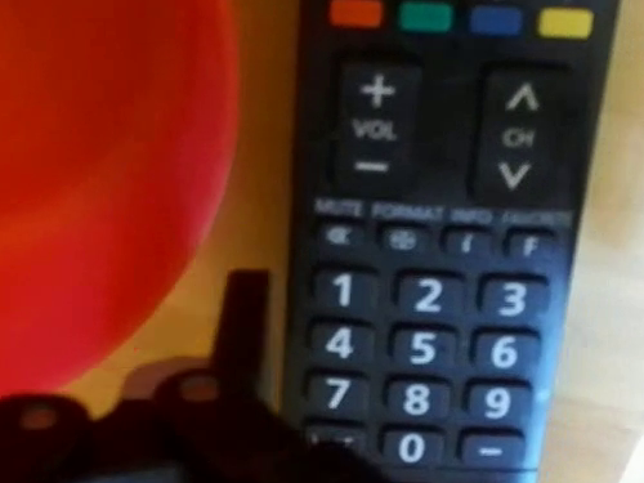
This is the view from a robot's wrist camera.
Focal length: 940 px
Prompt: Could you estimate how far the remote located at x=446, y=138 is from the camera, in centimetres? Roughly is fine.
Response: 15 centimetres

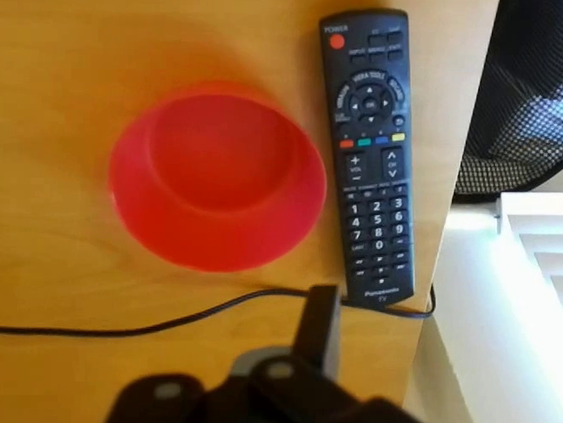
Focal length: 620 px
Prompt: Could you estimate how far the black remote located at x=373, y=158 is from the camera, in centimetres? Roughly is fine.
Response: 38 centimetres

